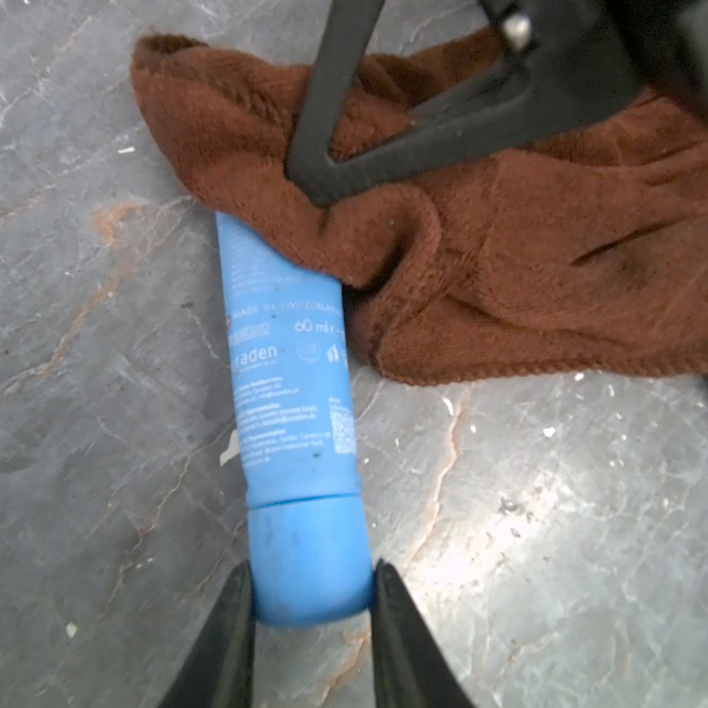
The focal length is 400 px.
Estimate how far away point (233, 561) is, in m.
0.119
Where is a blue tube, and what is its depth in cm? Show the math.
Pixel: (309, 539)
Opposite edges: (279, 255), (317, 623)
Size in pixels = √((317 - 279)² + (623 - 255)²) = 370 px
True size ≈ 8.3 cm
Distance from the camera = focal length · true size / size in pixels = 400 · 8.3 / 370 = 9.0 cm
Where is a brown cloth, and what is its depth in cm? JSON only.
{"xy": [643, 246], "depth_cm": 13.3}
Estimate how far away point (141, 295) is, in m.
0.133
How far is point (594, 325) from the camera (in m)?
0.131
